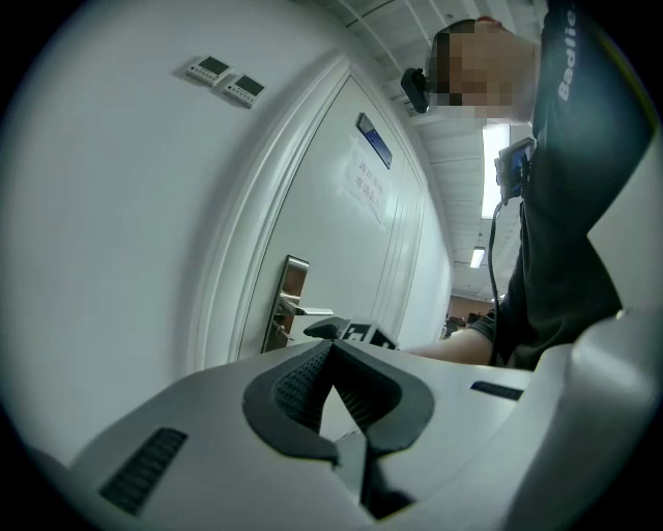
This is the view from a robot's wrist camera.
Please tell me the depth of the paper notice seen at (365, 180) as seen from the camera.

Maybe 583 mm.

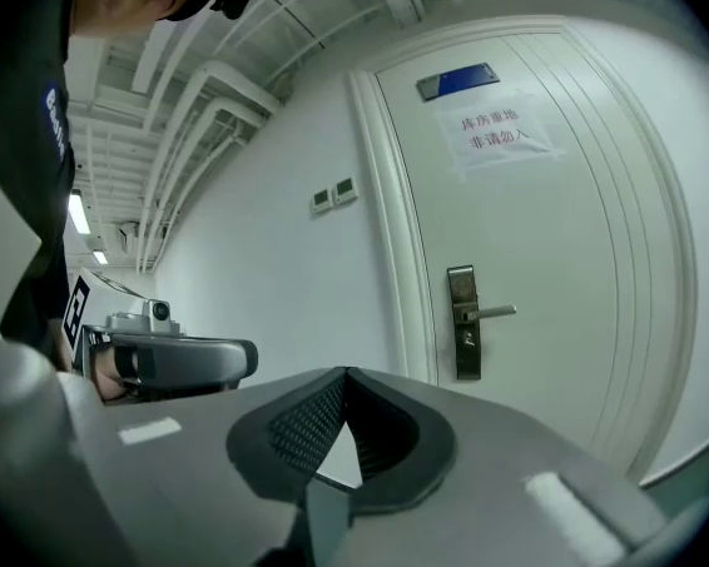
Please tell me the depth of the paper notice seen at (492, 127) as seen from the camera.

Maybe 391 mm.

